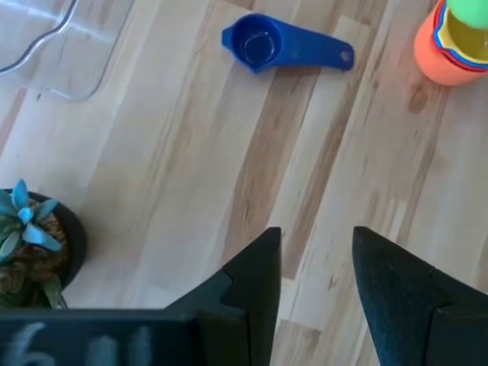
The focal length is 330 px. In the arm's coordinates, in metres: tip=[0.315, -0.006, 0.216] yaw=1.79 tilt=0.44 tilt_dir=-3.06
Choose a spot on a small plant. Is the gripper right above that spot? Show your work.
Small plant: at (14, 255)
Spot straight below the gripper: (287, 225)
Gap right in the picture ≈ -0.194 m
Gap up in the picture ≈ -0.018 m
Picture right, in the arm's axes = (cos(yaw), sin(yaw)) = (cos(1.79), sin(1.79)) = (-0.217, 0.976)
Picture up, in the arm's axes = (-sin(yaw), cos(yaw)) = (-0.976, -0.217)
Move = gap right × picture right + gap up × picture up = -0.194 × (-0.217, 0.976) + (-0.018) × (-0.976, -0.217) = (0.060, -0.185) m
New position = tip + move = (0.315, -0.006) + (0.060, -0.185) = (0.375, -0.191) m
Length of the move = √(0.060² + (-0.185)²) = 0.194 m
Lined up (within 0.02 m)? 0.194 ≥ 0.02, so no
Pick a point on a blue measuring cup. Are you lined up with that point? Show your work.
Blue measuring cup: at (266, 42)
Spot straight below the gripper: (287, 225)
Gap right in the picture ≈ -0.021 m
Gap up in the picture ≈ 0.186 m
Picture right, in the arm's axes = (cos(yaw), sin(yaw)) = (cos(1.79), sin(1.79)) = (-0.217, 0.976)
Picture up, in the arm's axes = (-sin(yaw), cos(yaw)) = (-0.976, -0.217)
Move = gap right × picture right + gap up × picture up = -0.021 × (-0.217, 0.976) + 0.186 × (-0.976, -0.217) = (-0.177, -0.061) m
New position = tip + move = (0.315, -0.006) + (-0.177, -0.061) = (0.138, -0.067) m
Length of the move = √((-0.177)² + (-0.061)²) = 0.187 m
Lined up (within 0.02 m)? 0.187 ≥ 0.02, so no
